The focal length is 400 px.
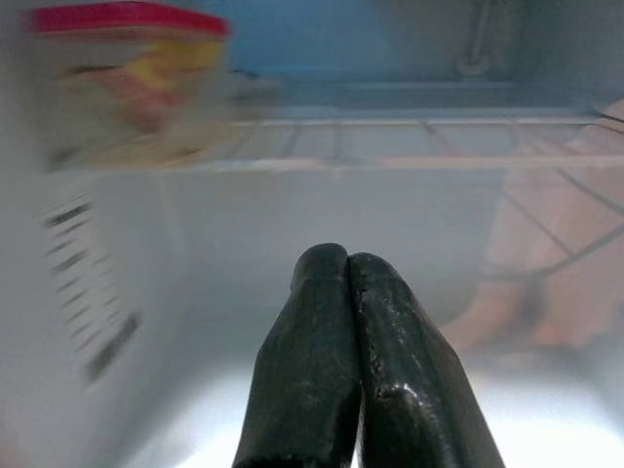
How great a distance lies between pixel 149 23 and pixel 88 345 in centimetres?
16.5

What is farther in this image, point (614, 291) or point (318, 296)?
point (614, 291)

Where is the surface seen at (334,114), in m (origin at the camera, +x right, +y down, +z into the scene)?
(0.019, -0.091, 0.319)

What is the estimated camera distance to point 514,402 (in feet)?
0.966

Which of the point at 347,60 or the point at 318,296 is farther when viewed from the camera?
the point at 347,60

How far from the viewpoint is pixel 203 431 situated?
27.8 cm

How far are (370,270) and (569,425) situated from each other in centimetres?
29.3

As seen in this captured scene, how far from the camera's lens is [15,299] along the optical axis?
6.48 inches

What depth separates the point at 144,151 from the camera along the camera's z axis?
192 millimetres

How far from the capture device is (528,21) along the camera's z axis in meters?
0.381

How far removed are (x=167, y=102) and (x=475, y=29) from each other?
340mm

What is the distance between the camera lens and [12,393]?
166 millimetres

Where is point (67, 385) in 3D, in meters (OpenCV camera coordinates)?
(-0.123, 0.080, 0.197)

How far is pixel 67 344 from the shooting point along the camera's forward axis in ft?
0.644

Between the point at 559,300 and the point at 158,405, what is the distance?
334 mm

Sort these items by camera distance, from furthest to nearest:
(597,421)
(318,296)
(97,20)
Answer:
(597,421)
(97,20)
(318,296)

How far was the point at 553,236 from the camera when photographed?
329mm

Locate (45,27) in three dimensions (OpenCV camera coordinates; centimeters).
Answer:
(-11.1, -8.3, 16.3)

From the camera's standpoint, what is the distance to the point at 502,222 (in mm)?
330

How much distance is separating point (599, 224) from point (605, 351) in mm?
97

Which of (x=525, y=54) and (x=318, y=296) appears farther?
(x=525, y=54)

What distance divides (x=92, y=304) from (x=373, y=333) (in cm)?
19.9

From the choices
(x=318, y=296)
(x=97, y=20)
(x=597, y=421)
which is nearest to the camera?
(x=318, y=296)
